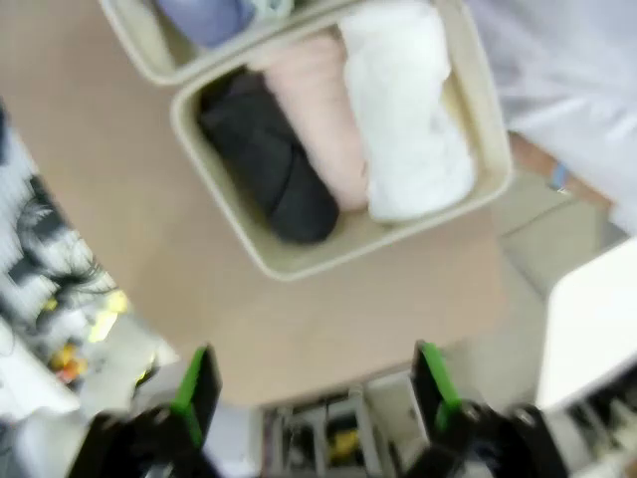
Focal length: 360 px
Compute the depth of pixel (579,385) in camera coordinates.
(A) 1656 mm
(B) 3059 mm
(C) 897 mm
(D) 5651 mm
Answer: C
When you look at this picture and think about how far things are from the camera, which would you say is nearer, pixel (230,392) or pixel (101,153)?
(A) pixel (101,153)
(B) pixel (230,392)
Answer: A
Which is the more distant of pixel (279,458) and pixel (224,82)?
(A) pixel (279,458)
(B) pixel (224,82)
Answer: A
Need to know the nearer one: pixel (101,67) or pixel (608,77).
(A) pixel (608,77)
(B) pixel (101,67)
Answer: A
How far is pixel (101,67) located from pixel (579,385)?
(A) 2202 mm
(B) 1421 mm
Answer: B
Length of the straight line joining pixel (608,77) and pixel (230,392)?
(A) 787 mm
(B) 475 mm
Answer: A
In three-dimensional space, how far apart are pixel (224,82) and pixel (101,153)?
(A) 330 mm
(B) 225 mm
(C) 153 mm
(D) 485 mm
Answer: B
